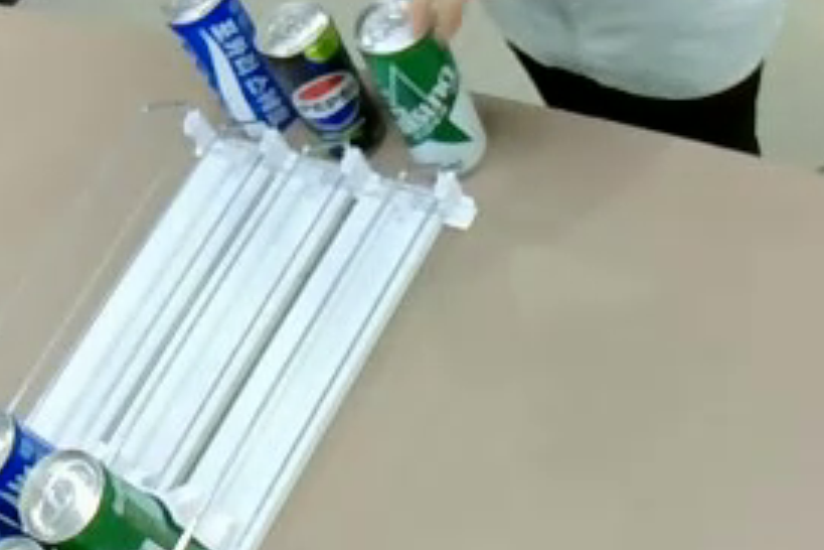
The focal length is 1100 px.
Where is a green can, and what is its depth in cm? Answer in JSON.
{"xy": [418, 71], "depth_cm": 64.7}
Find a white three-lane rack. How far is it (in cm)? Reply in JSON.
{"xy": [203, 385], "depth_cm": 71.3}
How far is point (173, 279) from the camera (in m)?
0.765
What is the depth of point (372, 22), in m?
0.646
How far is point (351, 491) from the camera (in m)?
0.650
